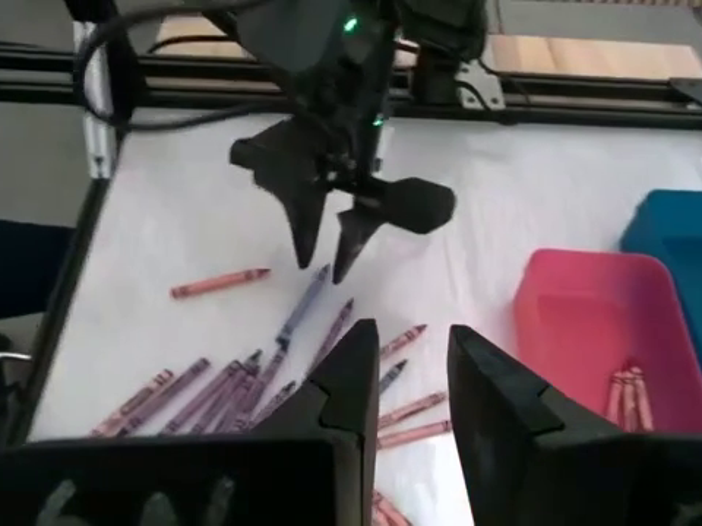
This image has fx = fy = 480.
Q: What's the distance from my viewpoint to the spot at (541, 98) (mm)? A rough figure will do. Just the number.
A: 593
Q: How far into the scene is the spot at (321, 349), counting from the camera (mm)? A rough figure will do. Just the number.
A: 422
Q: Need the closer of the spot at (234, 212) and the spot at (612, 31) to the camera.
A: spot at (234, 212)
